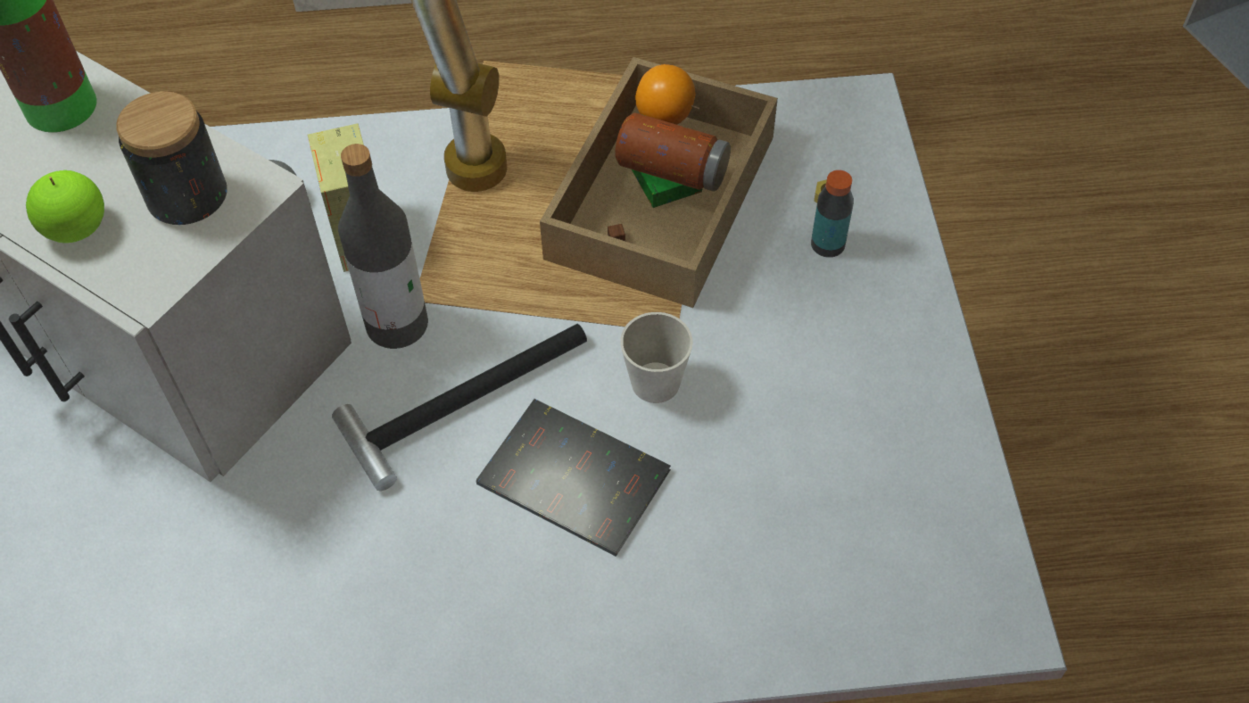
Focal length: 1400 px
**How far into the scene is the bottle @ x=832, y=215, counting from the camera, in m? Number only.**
1.68

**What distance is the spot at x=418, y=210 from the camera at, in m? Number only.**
1.79

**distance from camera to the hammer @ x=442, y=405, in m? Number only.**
1.60

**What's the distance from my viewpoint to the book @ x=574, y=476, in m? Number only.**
1.56

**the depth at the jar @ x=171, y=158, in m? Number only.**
1.33

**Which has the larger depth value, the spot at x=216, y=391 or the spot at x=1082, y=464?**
spot at x=1082, y=464

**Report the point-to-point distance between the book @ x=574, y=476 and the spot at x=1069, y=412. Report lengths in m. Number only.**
1.26

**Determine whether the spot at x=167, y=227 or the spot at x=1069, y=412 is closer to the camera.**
spot at x=167, y=227

